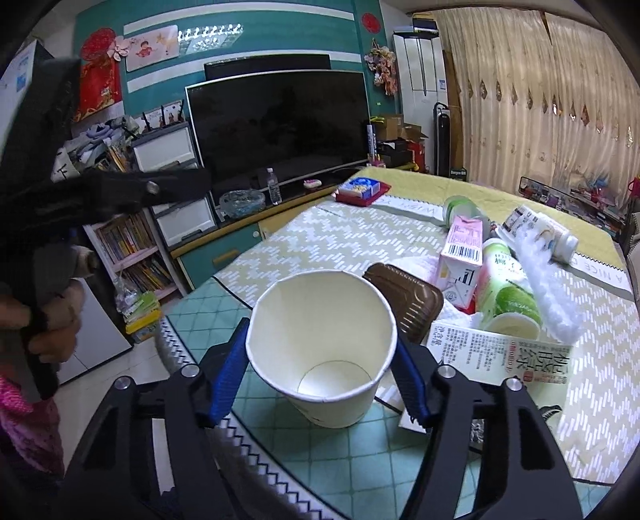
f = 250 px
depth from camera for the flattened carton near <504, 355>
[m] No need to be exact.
around 0.12 m
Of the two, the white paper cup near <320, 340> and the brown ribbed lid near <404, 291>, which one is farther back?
the brown ribbed lid
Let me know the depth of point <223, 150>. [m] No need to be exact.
around 1.39 m
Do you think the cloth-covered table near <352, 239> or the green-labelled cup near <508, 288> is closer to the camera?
the green-labelled cup
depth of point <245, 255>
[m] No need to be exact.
around 0.36 m
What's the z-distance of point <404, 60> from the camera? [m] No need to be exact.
around 1.78 m
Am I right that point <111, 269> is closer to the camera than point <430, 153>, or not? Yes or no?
yes
